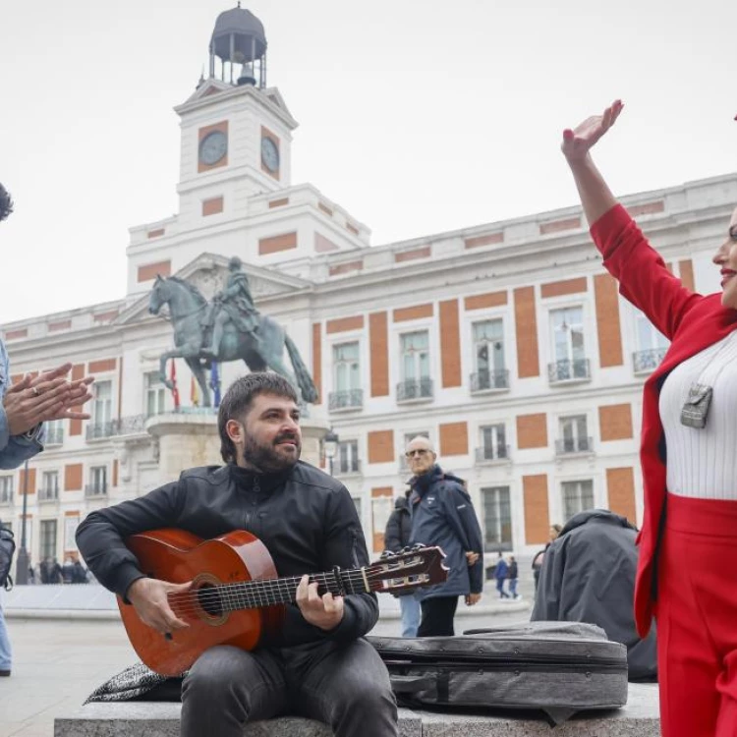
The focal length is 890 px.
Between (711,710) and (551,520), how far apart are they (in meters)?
24.4

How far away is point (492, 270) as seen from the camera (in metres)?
28.0

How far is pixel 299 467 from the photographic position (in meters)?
2.82

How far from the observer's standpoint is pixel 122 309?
1383 inches

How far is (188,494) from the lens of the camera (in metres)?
2.82

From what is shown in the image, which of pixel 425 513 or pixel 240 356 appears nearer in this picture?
pixel 425 513

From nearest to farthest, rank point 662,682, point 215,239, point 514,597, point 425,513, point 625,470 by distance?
point 662,682
point 425,513
point 514,597
point 625,470
point 215,239

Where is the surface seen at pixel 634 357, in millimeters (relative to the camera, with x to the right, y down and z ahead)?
(7664, -326, 25734)

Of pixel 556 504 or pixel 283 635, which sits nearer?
pixel 283 635

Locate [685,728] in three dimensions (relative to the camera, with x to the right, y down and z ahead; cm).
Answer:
(63, 72, 178)

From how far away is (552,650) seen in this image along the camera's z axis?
262cm

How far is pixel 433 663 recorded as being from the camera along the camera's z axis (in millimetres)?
2773

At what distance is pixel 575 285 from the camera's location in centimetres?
2689

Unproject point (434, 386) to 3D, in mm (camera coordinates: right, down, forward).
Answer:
(2103, 576, 28297)

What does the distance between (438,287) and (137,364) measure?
1222 centimetres

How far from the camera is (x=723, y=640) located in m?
1.74

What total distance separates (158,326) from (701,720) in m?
32.7

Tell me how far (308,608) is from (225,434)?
751 mm

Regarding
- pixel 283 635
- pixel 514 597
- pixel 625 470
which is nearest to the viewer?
pixel 283 635

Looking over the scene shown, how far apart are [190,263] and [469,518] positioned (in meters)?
27.7

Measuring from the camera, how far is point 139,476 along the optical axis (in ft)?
102

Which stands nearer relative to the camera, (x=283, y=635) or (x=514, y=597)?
(x=283, y=635)

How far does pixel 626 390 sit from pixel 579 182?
2431 cm
